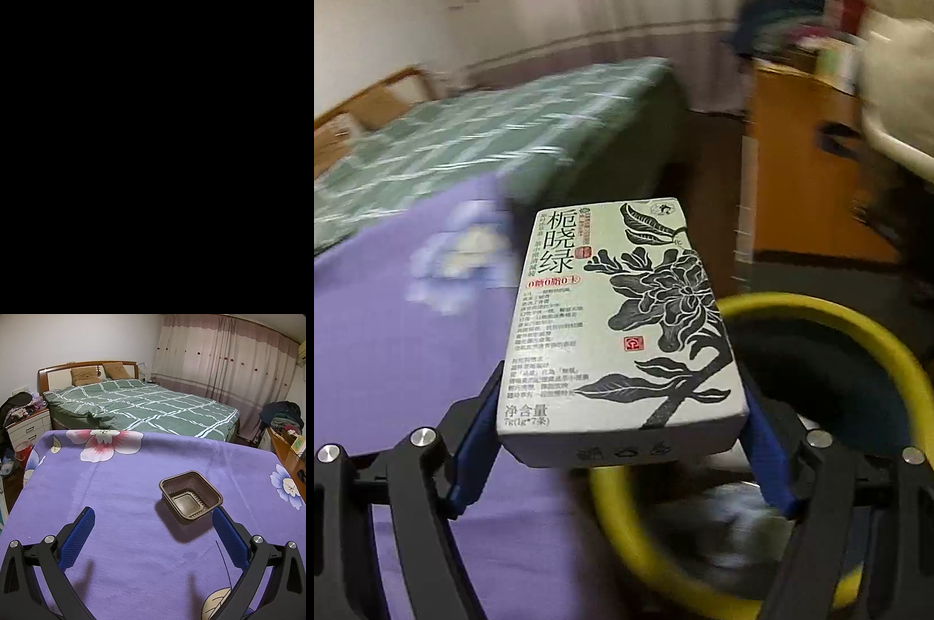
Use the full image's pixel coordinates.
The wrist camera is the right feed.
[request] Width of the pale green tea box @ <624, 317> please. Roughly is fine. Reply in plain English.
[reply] Best guess: 0.07 m.
